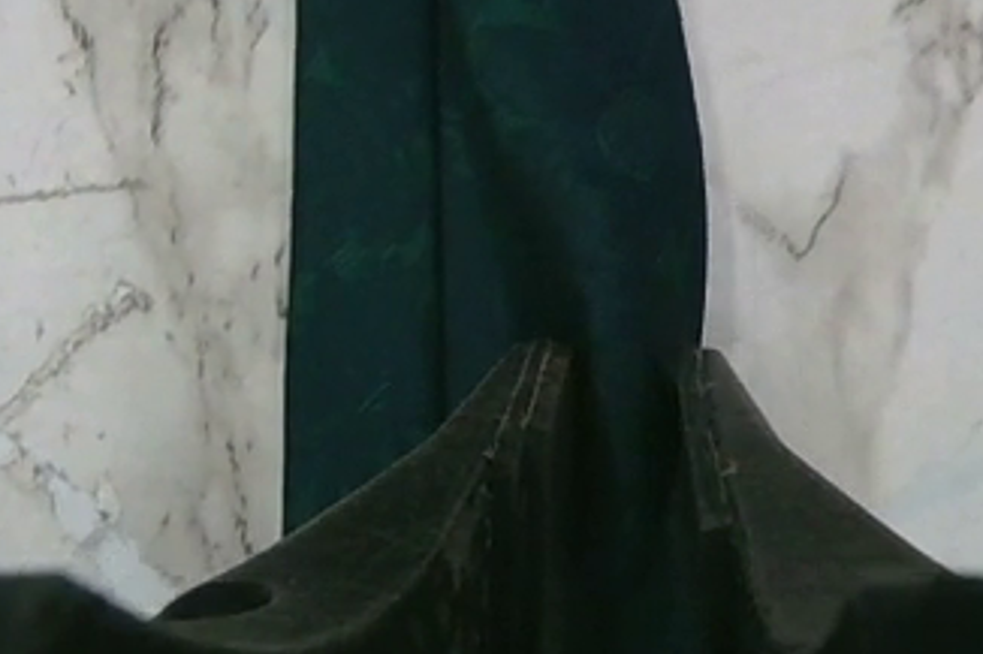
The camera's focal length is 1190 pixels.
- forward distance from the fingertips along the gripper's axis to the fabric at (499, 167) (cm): 3.5
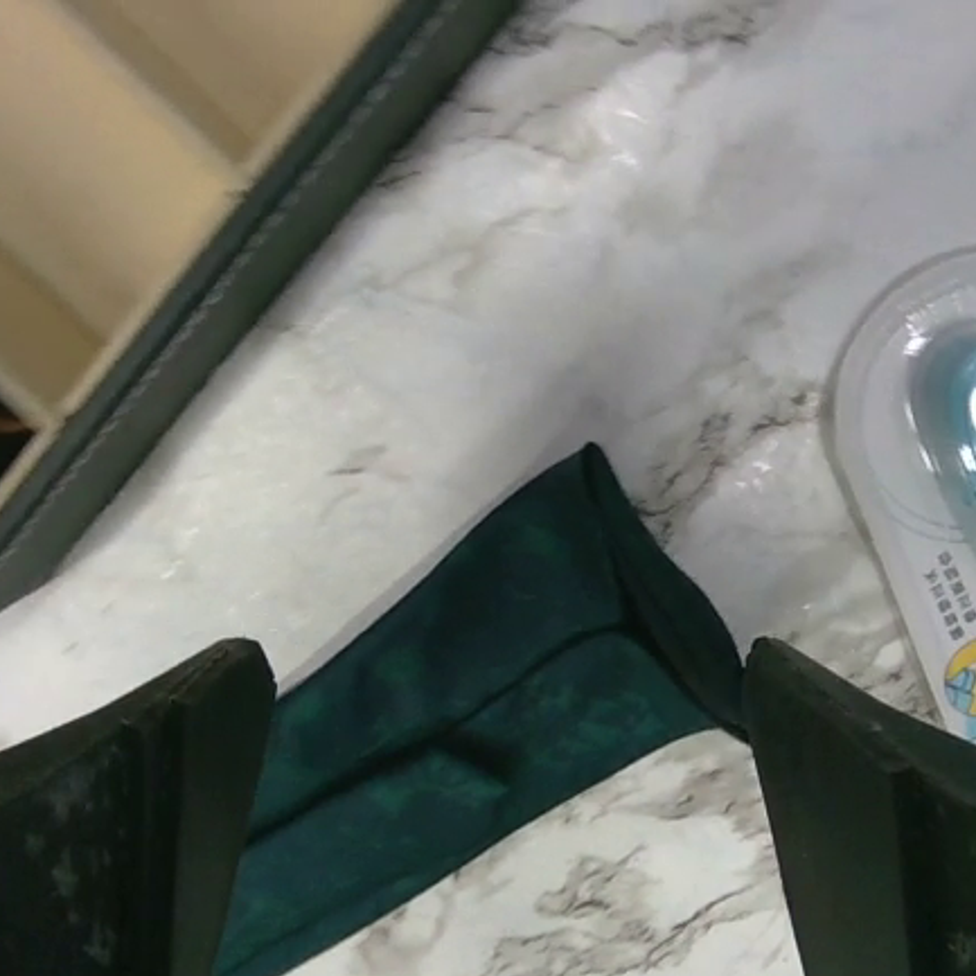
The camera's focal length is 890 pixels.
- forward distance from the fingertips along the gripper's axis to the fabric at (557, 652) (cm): 4.6
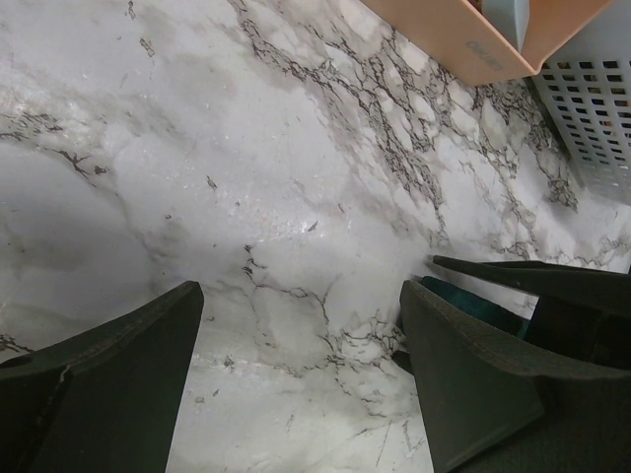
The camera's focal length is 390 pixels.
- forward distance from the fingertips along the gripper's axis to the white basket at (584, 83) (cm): 15.1
